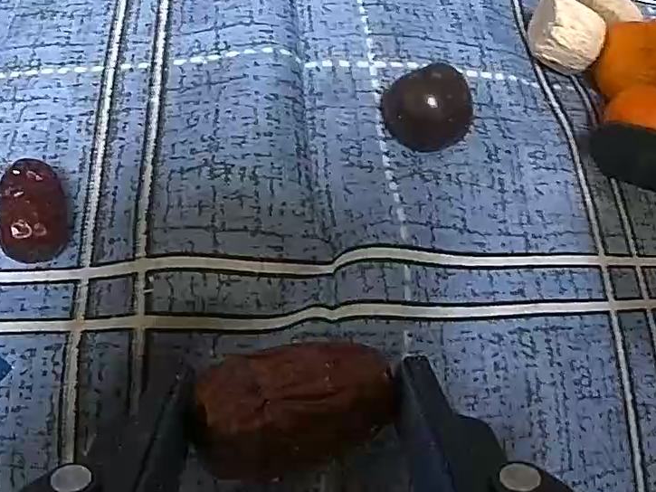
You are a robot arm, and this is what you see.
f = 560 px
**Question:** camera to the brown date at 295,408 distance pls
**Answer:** ~10.0 centimetres

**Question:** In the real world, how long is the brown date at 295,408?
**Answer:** ~4.1 centimetres

